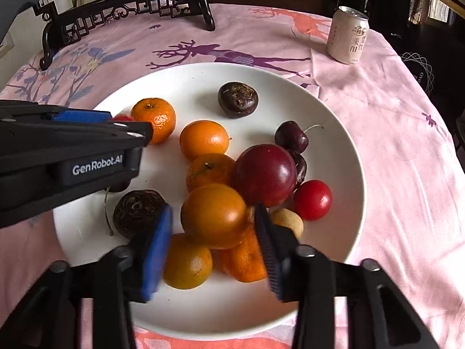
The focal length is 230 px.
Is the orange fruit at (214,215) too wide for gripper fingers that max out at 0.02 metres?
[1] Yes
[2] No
1
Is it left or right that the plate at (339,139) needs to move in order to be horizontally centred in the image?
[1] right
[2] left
2
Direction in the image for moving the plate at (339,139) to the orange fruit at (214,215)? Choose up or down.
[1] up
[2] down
2
